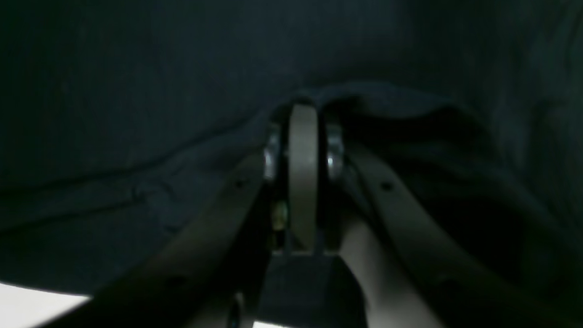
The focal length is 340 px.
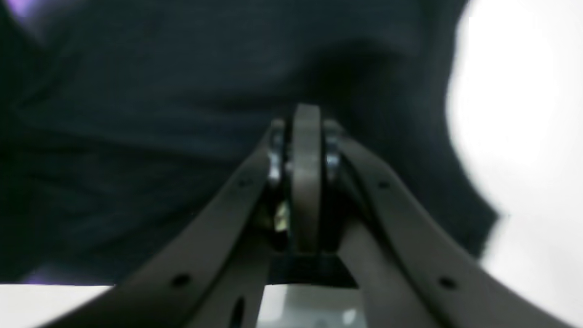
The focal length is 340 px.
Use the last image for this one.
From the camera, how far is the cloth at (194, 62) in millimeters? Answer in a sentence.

It's about 187 mm away.

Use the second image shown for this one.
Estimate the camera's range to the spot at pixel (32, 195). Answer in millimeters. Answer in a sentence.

Its depth is about 195 mm.

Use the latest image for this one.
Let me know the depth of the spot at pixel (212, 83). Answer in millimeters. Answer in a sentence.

It's roughly 186 mm from the lens.

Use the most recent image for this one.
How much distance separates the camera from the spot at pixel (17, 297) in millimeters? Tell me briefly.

About 203 mm.

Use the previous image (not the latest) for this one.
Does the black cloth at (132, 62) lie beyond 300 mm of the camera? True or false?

False

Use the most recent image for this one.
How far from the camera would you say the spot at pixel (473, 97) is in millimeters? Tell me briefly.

184 mm or so.

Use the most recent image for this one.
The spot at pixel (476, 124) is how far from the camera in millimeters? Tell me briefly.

Close to 185 mm.

